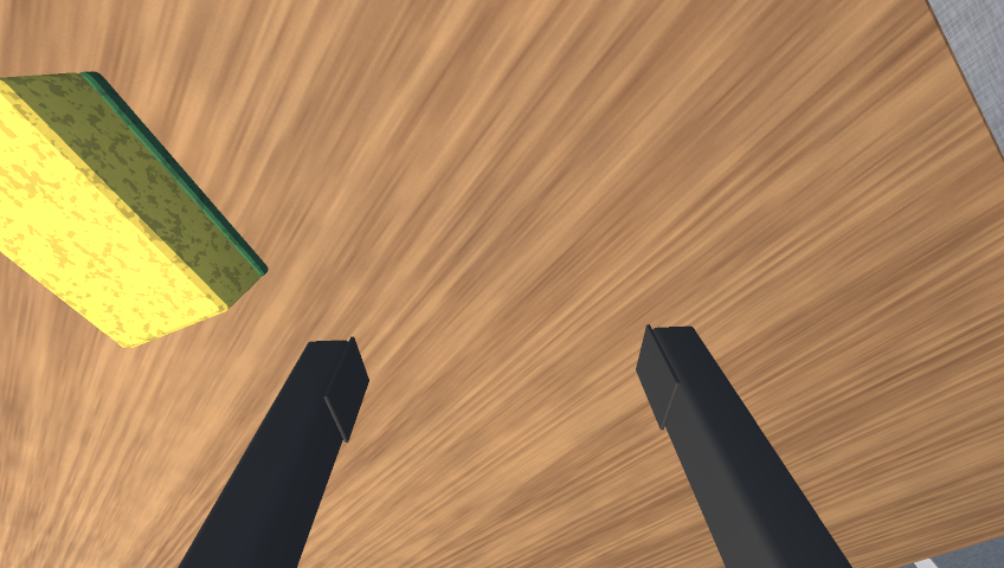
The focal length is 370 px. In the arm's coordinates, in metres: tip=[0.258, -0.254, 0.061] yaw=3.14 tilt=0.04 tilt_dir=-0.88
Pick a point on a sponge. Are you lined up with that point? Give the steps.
Sponge: at (110, 212)
Spot straight below the gripper: (503, 223)
Offset right in the picture ≈ -0.131 m
Offset up in the picture ≈ 0.023 m
Picture right, in the arm's axes = (cos(yaw), sin(yaw)) = (cos(3.14), sin(3.14)) = (-1.000, 0.002)
Picture up, in the arm's axes = (-sin(yaw), cos(yaw)) = (-0.002, -1.000)
Move = offset right * picture right + offset up * picture up = -0.131 * (-1.000, 0.002) + 0.023 * (-0.002, -1.000) = (0.131, -0.023) m
Goal = tip + move = (0.258, -0.254) + (0.131, -0.023) = (0.389, -0.277) m
Distance to move = sqrt(0.131^2 + (-0.023)^2) = 0.133 m
Lined up (within 0.02 m)? 0.133 >= 0.02, so no
